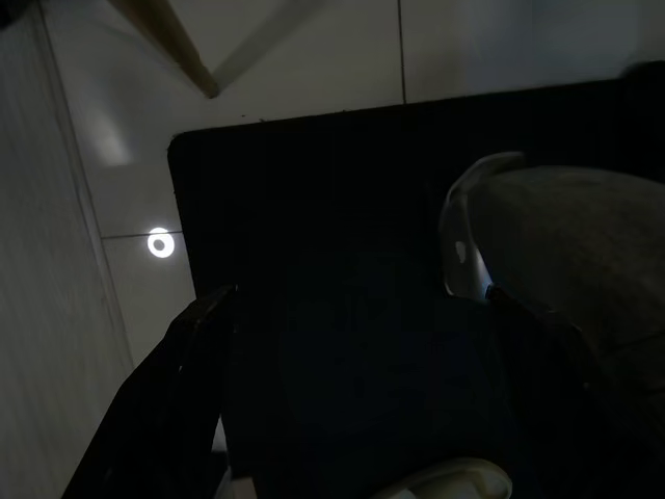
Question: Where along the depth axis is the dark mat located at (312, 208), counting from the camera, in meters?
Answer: 0.590 meters

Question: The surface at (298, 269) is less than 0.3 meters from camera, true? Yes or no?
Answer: no

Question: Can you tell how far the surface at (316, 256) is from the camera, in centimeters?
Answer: 60.4 centimeters

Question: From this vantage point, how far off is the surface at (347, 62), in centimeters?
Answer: 54.7 centimeters

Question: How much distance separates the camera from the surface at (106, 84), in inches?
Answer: 23.8 inches

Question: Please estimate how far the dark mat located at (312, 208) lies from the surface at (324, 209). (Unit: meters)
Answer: 0.018 meters

